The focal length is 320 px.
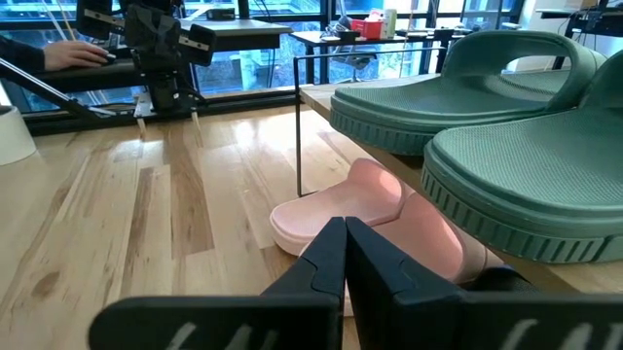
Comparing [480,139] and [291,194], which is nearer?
[480,139]

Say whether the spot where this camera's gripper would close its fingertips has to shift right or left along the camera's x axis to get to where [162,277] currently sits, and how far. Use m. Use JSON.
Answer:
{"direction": "left", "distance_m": 0.161}

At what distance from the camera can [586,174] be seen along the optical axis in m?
0.126

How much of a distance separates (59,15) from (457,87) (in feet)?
12.178

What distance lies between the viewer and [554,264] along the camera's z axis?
115 millimetres

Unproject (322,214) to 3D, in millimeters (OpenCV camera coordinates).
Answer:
(6, 46, 362)

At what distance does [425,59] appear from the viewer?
3.742 m

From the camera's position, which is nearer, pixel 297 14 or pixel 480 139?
pixel 480 139

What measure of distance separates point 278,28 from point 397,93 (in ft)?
3.001

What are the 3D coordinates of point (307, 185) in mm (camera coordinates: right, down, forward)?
(-14, 15, 455)

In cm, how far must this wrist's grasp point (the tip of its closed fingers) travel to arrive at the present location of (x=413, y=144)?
7.7

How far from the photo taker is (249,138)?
1.963 ft

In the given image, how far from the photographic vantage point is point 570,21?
2.410 meters

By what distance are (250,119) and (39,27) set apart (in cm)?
328.6

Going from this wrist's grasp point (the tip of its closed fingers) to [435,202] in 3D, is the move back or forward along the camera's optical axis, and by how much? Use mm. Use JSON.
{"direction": "forward", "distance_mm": 27}

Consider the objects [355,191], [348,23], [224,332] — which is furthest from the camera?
[348,23]

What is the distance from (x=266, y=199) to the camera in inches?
16.60

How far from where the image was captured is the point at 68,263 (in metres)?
0.316

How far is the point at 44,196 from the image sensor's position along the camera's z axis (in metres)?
0.417

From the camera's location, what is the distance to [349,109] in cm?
17.2

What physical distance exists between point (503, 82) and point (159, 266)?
0.376 meters

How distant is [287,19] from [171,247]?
10.943 feet

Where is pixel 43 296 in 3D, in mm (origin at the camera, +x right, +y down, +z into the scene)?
(-247, 110, 282)

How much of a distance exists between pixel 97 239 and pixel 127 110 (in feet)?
1.372

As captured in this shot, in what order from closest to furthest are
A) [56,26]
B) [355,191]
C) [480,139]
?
[480,139]
[355,191]
[56,26]

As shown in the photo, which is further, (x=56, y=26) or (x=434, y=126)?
(x=56, y=26)

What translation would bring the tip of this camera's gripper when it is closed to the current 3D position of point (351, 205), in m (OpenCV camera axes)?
(0.031, 0.019, 0.271)
